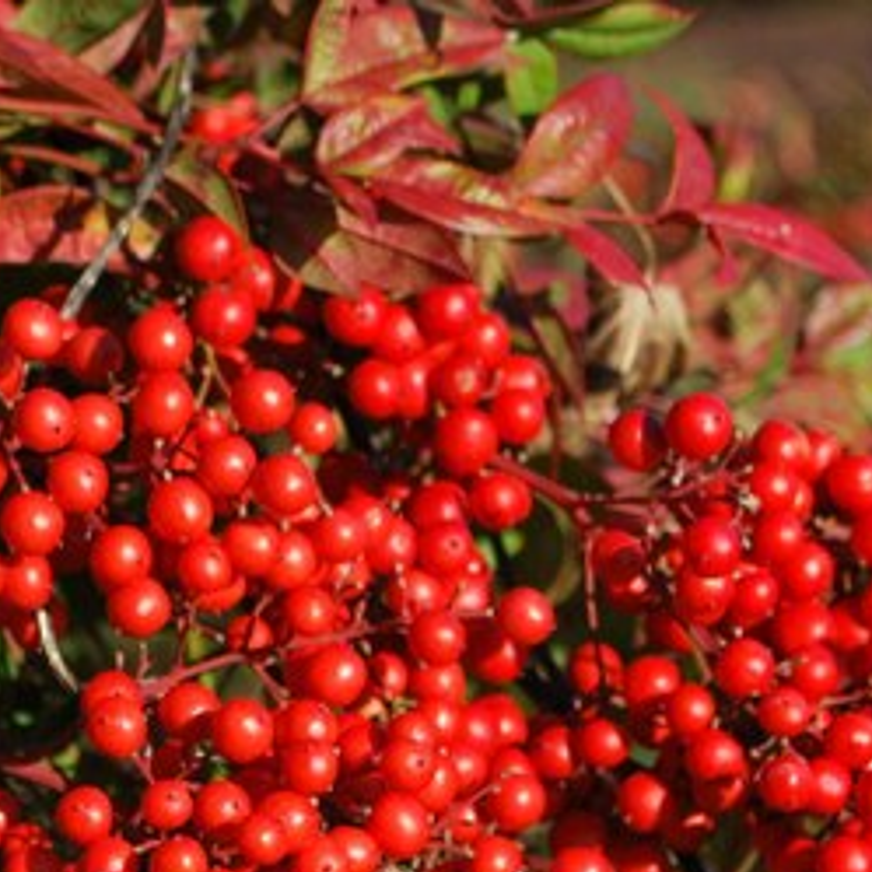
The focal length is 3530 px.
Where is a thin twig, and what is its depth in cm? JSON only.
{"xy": [141, 187], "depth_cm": 48.8}
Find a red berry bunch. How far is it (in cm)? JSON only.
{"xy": [376, 768], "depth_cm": 46.5}
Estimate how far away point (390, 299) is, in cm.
50.6
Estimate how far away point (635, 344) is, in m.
0.551
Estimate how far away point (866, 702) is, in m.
0.500
